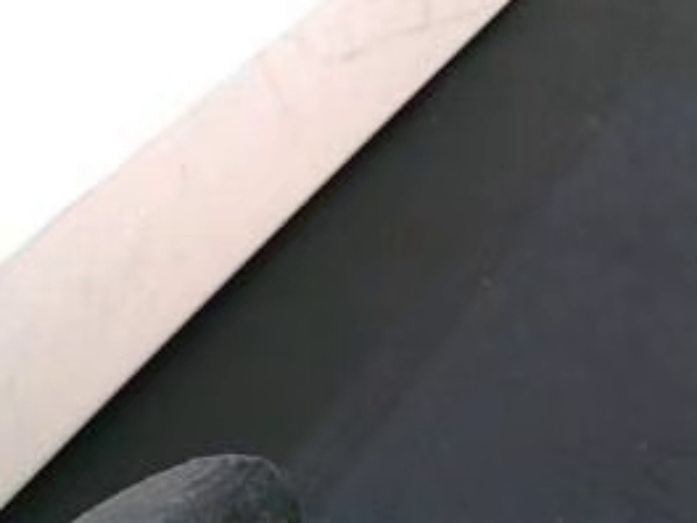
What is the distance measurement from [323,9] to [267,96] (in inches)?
0.89

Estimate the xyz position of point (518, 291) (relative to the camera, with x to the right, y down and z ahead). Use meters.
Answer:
(0.037, 0.006, 0.228)

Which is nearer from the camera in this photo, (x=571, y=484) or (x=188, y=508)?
(x=188, y=508)

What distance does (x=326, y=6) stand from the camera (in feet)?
0.715

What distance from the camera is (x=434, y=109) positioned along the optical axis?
0.273 m

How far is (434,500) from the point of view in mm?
193

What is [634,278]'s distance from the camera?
8.99 inches

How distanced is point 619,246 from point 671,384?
0.040 meters

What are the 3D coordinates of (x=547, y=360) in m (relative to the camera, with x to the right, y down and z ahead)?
(0.040, 0.020, 0.215)

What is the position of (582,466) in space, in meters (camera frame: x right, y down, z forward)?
(0.044, 0.038, 0.195)

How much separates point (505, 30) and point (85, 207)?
0.510 feet

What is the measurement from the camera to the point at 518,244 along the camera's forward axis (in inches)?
9.38

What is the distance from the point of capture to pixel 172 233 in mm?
196

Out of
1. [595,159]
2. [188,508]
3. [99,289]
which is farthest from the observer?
[595,159]

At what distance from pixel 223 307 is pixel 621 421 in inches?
3.38

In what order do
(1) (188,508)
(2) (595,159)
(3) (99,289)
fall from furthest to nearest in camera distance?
(2) (595,159)
(3) (99,289)
(1) (188,508)

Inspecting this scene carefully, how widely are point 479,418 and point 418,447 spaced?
0.53 inches

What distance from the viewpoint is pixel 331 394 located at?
21.3cm

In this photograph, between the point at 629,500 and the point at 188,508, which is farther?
the point at 629,500

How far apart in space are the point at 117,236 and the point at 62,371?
23 mm

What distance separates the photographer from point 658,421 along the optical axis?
20.0 centimetres

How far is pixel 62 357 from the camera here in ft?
0.585
